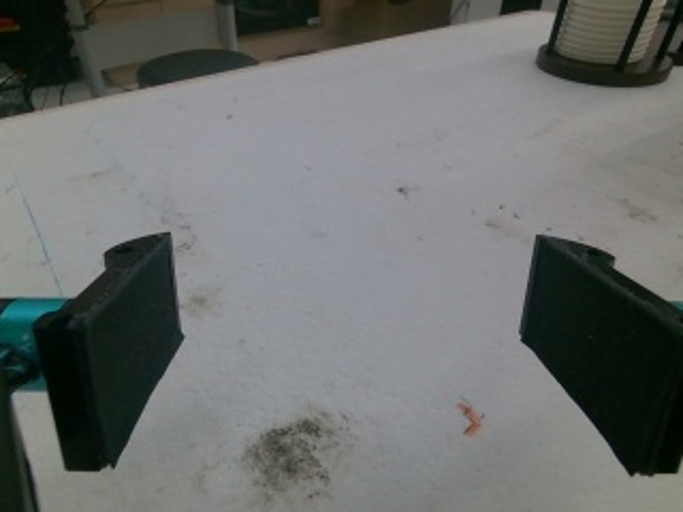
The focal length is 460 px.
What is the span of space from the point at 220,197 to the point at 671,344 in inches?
8.49

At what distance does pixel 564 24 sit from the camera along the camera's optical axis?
1.357ft

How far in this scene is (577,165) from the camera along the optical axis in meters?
0.282

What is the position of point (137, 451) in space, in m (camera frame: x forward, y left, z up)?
(0.132, 0.060, -0.058)

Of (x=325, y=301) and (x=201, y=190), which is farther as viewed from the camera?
(x=201, y=190)

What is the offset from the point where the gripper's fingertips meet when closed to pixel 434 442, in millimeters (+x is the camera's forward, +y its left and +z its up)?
(25, -26, -48)

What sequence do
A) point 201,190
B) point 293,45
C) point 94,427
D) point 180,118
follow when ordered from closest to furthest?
point 94,427 < point 201,190 < point 180,118 < point 293,45

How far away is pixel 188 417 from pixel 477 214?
165mm

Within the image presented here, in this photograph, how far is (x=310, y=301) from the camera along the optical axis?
184 mm

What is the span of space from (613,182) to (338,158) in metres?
0.154

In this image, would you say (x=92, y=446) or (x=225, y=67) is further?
(x=225, y=67)

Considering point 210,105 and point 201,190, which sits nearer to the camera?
point 201,190

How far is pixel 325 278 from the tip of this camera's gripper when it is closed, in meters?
0.082

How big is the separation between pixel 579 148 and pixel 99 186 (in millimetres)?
291

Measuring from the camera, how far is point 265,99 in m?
0.365

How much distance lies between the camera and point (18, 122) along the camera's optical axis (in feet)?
1.058

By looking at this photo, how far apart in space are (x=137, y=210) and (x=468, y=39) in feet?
1.427

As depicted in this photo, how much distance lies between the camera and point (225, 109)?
34.8 centimetres

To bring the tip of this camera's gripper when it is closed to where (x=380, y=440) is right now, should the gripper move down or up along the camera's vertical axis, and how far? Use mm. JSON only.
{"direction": "down", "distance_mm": 47}

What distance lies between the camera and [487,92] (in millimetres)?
383

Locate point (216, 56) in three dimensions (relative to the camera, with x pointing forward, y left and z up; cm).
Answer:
(121.8, 33.5, 53.5)

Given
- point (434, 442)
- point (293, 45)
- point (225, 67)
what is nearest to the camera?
point (434, 442)

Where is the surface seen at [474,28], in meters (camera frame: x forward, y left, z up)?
(0.563, -0.159, 0.272)

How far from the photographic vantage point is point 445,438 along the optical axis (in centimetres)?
14.0

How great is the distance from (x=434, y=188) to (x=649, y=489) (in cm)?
16.4

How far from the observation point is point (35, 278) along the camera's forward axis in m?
0.190

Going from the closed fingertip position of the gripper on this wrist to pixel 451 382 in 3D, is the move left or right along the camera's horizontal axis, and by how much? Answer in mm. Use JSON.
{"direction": "right", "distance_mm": 34}
